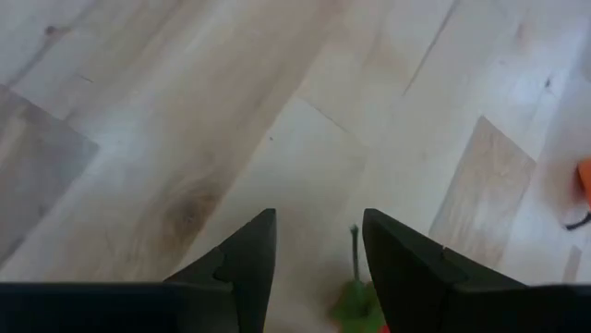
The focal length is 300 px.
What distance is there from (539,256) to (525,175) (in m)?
0.044

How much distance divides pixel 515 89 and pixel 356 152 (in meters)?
0.110

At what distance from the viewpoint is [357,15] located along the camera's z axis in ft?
0.460

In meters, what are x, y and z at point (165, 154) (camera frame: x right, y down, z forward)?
(-0.048, -0.006, 0.109)

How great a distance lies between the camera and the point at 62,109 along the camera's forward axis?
3.94 inches

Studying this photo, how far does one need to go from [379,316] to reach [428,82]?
111mm

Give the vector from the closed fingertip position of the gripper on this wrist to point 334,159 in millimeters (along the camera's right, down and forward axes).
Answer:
(6, -23, 19)

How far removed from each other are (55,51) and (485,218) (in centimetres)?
19.6

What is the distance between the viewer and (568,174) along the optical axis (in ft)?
0.569

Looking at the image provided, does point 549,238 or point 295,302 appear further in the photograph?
point 549,238

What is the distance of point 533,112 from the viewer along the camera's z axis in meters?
0.170

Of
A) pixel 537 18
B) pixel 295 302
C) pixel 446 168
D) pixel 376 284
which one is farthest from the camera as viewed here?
pixel 537 18

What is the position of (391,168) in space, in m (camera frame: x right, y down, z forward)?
(0.043, 0.000, 0.137)

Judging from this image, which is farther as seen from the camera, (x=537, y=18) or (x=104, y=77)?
(x=537, y=18)

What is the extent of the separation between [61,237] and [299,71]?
0.346 ft

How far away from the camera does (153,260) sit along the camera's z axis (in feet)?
0.340

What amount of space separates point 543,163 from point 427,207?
86 mm

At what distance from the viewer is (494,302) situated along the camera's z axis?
46 mm

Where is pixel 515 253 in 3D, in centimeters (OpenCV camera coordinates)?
(11.4, 4.4, 15.5)

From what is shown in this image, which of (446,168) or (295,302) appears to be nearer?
(295,302)

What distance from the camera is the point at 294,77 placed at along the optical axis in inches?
5.00

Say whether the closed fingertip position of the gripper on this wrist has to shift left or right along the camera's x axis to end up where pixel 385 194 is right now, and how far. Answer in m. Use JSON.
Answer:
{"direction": "right", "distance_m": 0.029}

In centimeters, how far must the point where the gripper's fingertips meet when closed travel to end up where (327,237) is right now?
1.7

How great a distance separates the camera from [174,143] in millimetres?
110

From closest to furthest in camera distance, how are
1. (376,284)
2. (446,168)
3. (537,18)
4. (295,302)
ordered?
(376,284) → (295,302) → (446,168) → (537,18)

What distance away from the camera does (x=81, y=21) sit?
0.343 ft

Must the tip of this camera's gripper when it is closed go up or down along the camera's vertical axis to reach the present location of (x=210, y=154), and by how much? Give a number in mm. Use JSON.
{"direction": "up", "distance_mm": 25}
